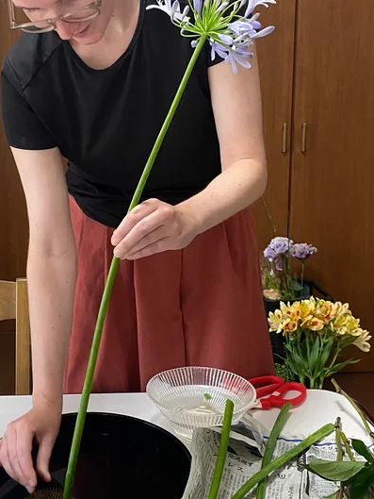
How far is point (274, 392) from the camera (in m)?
1.07
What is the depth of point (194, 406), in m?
0.98
